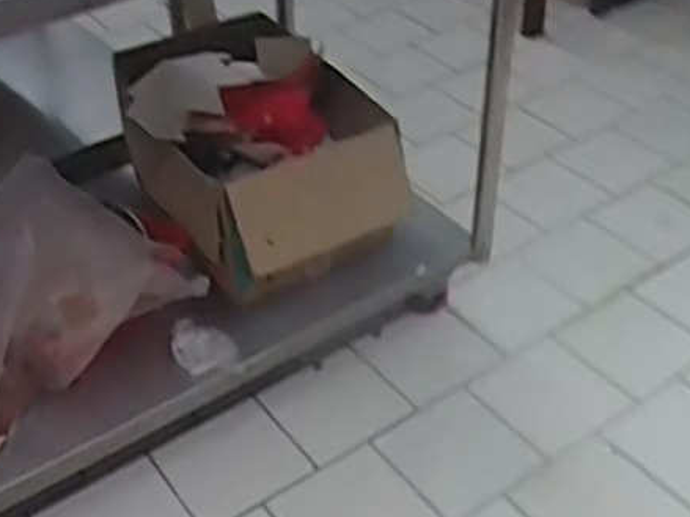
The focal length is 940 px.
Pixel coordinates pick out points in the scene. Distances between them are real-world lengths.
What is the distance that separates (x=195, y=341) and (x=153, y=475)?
20.6 centimetres

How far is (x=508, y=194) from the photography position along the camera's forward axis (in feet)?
5.984

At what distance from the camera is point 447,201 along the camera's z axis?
5.942 ft

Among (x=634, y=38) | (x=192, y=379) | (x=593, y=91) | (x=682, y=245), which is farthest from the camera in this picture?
(x=634, y=38)

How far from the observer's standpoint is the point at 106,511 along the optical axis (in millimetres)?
1329

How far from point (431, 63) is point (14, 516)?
1.459 m

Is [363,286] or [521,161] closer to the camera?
[363,286]

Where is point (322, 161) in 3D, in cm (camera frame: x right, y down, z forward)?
(-3.2, -14.3, 137.5)

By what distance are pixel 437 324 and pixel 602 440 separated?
33.2cm

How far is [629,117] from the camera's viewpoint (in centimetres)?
196.9

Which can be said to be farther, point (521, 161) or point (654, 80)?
point (654, 80)

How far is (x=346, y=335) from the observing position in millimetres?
1525

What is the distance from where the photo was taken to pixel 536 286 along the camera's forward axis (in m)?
1.648

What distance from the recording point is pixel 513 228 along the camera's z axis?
176.8 cm

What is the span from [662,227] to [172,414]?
0.994 m

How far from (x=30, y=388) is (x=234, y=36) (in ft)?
2.334

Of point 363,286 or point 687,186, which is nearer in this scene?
point 363,286

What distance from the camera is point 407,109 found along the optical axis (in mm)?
2157

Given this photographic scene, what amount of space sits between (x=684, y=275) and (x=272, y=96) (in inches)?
31.24

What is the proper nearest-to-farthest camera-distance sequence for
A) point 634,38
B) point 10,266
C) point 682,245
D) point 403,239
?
point 10,266 → point 403,239 → point 682,245 → point 634,38

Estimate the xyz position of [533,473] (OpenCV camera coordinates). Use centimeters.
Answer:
(27.6, 31.6, 138.8)

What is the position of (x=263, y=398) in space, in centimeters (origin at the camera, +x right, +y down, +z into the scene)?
(-13.0, 22.3, 149.0)

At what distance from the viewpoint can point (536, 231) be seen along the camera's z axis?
1.767m
